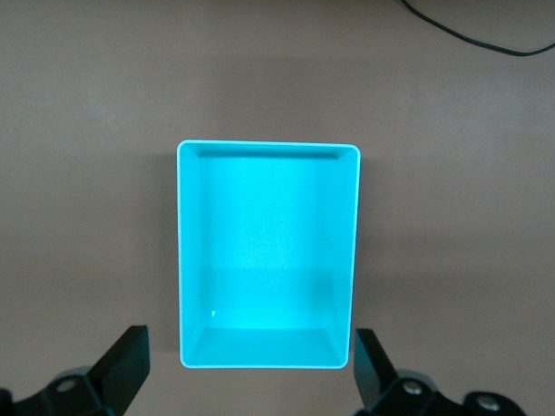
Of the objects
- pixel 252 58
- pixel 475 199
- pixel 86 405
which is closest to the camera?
pixel 86 405

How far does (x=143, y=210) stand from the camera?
56.0 centimetres

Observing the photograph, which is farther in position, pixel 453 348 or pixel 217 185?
pixel 453 348

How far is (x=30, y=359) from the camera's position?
58.4 cm

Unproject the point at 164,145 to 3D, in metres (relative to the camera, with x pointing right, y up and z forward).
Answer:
(-0.177, 0.098, 0.550)

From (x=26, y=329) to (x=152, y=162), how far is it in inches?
13.88

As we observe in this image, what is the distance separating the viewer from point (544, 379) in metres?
0.610

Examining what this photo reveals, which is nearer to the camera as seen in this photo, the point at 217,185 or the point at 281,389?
the point at 217,185

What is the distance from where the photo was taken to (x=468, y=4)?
1.759 feet

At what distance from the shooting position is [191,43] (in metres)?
0.533

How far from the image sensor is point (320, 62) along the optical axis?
21.30 inches

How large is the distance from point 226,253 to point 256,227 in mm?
65

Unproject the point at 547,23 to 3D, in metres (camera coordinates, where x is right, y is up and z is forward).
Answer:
(0.420, 0.288, 0.543)

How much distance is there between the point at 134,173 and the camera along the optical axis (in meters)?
0.553

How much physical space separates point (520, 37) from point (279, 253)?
50.8 cm

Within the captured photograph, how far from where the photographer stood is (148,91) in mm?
540

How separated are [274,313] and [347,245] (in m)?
0.181

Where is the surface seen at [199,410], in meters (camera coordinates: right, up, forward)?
(-0.134, -0.349, 0.601)

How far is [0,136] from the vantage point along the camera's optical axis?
54.2 cm

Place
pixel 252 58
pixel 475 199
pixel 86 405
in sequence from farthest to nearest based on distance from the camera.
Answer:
pixel 475 199 → pixel 252 58 → pixel 86 405

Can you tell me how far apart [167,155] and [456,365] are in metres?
0.603

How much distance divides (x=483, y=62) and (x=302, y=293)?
0.467 metres
